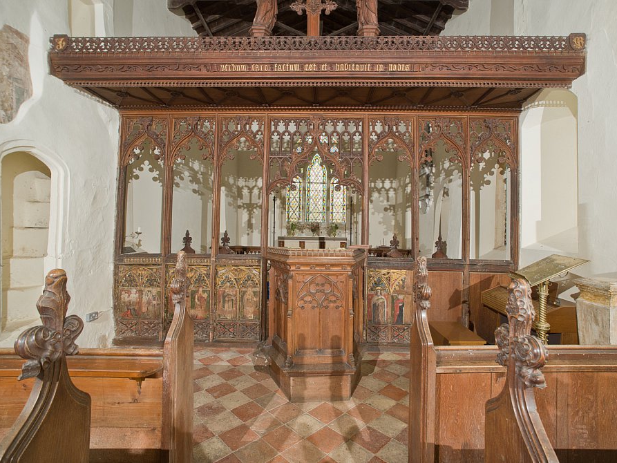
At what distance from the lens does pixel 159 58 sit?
3.98 m

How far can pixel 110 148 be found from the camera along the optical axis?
15.4 ft

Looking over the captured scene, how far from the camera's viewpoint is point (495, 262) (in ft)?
14.7

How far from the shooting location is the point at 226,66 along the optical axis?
3.95 m

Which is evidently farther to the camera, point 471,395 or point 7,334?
point 7,334

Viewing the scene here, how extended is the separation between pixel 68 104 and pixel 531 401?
536 cm

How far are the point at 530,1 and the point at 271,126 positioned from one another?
4.17m

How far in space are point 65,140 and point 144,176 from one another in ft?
6.50

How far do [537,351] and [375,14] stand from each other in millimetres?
4537

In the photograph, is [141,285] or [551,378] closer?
[551,378]

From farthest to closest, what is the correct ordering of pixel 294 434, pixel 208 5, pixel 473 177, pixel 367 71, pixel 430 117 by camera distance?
pixel 208 5 > pixel 473 177 > pixel 430 117 > pixel 367 71 > pixel 294 434

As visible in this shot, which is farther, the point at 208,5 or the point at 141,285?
the point at 208,5

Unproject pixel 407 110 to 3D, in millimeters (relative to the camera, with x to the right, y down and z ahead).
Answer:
(1544, -1865, 4648)

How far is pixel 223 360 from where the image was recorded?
403 cm

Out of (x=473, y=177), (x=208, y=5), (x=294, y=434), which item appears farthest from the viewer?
(x=208, y=5)

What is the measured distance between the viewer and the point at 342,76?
12.6ft

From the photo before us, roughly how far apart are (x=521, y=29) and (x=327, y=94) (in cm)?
309

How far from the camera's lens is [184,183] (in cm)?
693

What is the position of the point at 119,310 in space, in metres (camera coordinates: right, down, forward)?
(-2.90, 1.22, 4.76)

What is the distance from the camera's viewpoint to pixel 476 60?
373 cm

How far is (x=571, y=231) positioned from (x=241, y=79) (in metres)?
4.78

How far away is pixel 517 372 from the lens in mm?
1074

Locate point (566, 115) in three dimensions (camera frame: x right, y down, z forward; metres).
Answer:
(3.61, -1.61, 4.12)
